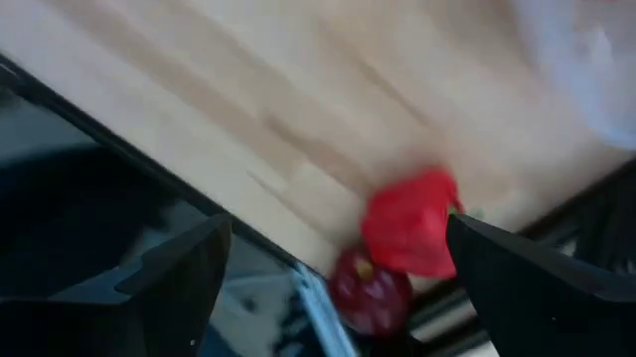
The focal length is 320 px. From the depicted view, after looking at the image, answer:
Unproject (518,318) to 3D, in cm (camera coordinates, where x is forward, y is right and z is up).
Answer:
(7.7, 4.9, -3.4)

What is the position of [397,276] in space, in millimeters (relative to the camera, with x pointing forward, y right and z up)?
(258, 66, -78)

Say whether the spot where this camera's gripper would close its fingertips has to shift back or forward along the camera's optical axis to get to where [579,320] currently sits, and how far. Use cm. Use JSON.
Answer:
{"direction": "back", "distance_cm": 4.8}

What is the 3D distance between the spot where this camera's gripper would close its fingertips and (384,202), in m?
0.136

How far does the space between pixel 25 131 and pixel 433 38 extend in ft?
1.183

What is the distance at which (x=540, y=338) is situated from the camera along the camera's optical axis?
70mm

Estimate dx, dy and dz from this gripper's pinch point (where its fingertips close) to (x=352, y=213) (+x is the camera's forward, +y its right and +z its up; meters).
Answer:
(0.179, 0.022, -0.013)

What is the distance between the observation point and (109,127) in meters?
0.285

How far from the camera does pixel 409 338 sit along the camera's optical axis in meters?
0.326

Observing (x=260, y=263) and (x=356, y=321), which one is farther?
(x=260, y=263)

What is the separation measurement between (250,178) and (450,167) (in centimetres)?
16.6

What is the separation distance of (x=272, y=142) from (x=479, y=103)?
0.155 meters

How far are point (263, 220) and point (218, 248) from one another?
0.217 m

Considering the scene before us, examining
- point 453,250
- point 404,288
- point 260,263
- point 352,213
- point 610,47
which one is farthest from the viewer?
point 260,263

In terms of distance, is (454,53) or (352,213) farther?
(352,213)

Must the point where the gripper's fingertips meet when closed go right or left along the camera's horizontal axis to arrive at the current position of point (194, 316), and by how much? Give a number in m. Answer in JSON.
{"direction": "left", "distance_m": 0.041}

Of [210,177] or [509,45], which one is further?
[210,177]

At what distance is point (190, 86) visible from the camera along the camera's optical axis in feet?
0.828

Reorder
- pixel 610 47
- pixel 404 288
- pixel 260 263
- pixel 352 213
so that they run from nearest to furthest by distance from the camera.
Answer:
1. pixel 610 47
2. pixel 404 288
3. pixel 352 213
4. pixel 260 263

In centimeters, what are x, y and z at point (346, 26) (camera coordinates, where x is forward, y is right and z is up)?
(21.1, 2.0, 9.9)

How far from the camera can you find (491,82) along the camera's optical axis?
21.3 cm

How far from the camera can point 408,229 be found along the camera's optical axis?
21.9 centimetres

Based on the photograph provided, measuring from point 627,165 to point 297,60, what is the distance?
24.0 cm

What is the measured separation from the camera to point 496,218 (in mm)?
265

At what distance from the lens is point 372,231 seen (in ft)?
0.797

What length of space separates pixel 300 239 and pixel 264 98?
0.140 m

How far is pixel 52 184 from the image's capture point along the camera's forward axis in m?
0.319
